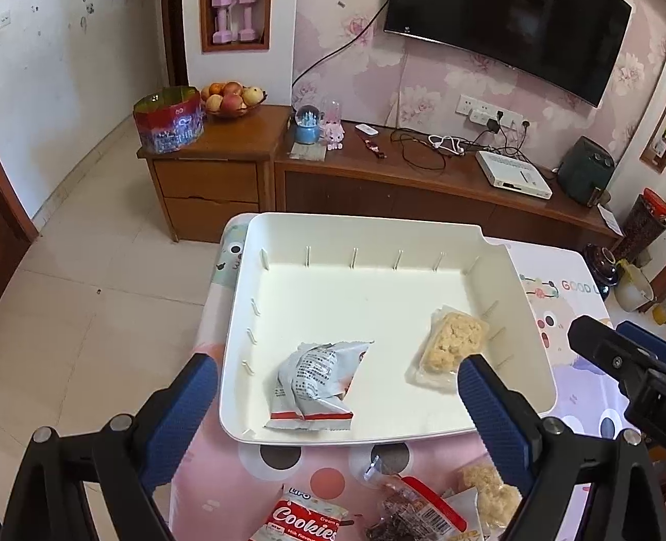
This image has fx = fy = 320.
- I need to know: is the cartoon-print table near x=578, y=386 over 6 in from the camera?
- yep
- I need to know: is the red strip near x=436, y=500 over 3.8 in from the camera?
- yep
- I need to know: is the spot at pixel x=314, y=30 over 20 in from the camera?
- yep
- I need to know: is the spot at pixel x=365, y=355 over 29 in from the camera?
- nope
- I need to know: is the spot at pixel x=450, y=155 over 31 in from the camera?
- yep
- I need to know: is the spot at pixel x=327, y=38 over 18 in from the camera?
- yep
